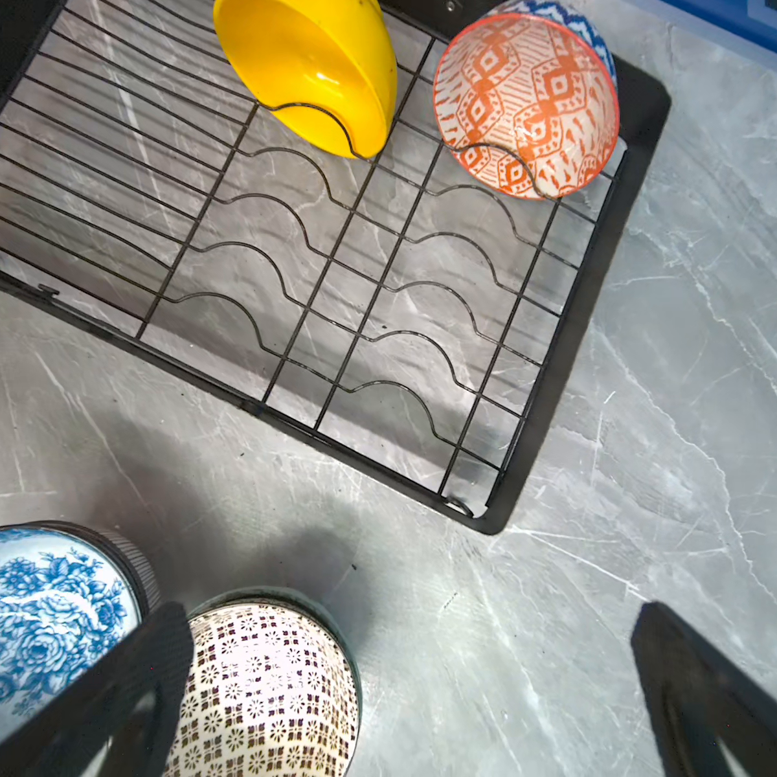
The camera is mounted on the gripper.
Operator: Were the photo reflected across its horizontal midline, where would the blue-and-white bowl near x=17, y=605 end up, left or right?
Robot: left
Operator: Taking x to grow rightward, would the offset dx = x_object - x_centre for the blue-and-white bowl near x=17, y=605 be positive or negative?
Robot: negative
